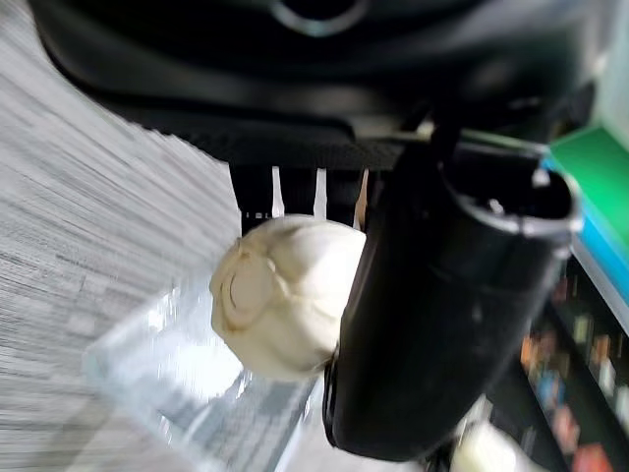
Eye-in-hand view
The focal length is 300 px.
Depth of the surface at (404, 363) from the viewer? Report lengths in millimetres. 61
Which is at less depth: the surface at (362, 167) or the surface at (506, 81)? surface at (506, 81)
What's the camera's distance to the surface at (304, 305)? Report lengths in millimetres. 97
I'd like the distance from the camera to the surface at (321, 155). Report lengths in millimetres. 79
What distance is the surface at (341, 141) from the camera at? Report lengths in millimetres. 67
Where along the depth axis is the surface at (366, 364), counting from the camera? Report lengths in millimetres. 66
